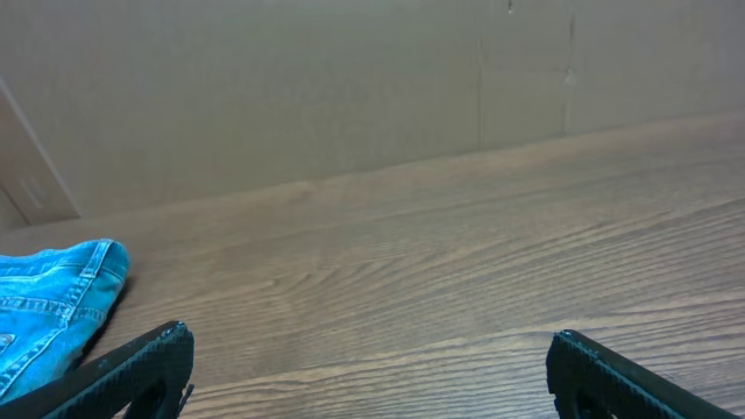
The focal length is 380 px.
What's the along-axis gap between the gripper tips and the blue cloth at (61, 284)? Approx. 21.6cm.
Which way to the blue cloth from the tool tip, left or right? It's left for the blue cloth.
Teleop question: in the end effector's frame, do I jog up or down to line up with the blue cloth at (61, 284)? Move the gripper down.
